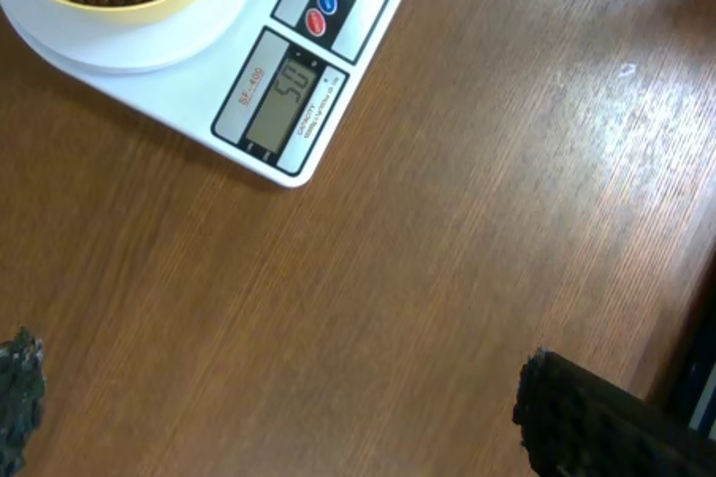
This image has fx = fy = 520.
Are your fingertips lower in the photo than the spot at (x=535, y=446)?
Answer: No.
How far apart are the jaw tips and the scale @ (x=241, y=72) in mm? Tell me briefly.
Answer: Estimated at 216 mm.
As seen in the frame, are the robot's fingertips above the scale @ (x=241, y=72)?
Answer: No.
